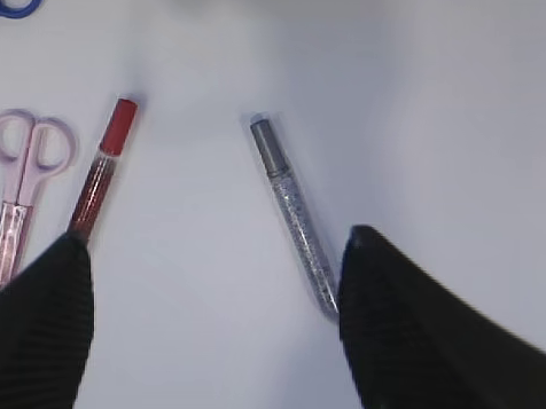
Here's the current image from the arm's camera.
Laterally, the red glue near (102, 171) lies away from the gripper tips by 6.2 centimetres left.
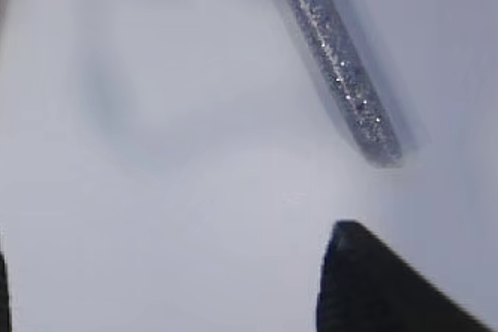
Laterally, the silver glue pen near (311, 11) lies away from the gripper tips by 5.5 centimetres right.
